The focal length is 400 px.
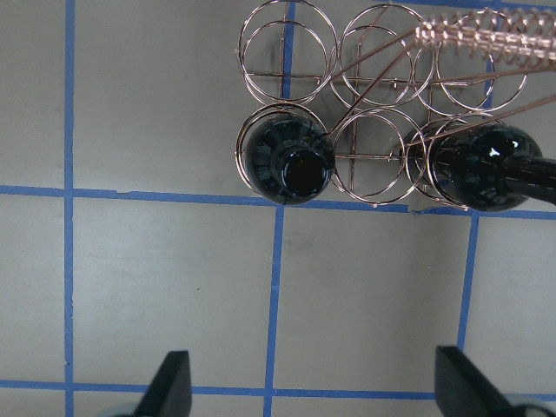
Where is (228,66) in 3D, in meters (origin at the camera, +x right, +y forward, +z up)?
(-0.062, 0.453, 0.157)

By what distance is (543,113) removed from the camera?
47.5 centimetres

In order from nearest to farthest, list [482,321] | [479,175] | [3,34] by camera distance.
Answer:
[479,175] < [3,34] < [482,321]

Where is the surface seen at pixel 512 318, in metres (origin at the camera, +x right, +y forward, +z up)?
(0.288, 0.504, -0.142)

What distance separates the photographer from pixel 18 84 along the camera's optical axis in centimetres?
44.6

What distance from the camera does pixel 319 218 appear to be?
1.568 feet

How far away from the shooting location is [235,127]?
0.461 metres

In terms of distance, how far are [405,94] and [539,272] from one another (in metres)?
0.279

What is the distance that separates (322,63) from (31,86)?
0.328 m

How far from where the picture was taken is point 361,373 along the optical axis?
503 mm

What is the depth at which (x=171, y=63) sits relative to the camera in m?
0.450

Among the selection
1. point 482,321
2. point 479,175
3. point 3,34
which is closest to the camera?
point 479,175

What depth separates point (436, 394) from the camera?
0.473ft

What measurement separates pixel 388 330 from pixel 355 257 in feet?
0.337

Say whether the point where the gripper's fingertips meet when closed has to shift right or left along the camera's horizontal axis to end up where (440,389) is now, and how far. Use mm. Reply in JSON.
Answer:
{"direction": "right", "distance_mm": 45}

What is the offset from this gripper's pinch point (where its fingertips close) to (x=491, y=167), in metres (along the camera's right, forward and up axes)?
(0.147, 0.144, 0.089)

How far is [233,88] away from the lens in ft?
1.496

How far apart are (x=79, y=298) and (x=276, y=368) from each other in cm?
25.3

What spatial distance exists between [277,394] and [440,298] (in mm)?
236

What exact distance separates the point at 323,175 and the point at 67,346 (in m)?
0.430

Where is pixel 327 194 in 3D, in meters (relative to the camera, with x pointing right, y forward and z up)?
(0.053, 0.474, 0.014)

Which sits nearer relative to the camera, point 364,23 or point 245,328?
point 364,23

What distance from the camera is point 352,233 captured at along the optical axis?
1.580 feet

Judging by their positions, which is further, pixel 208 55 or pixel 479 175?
pixel 208 55

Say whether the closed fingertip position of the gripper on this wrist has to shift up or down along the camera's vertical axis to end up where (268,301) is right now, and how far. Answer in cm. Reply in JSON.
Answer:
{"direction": "down", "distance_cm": 5.7}

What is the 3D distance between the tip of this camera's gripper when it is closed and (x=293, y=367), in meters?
0.367
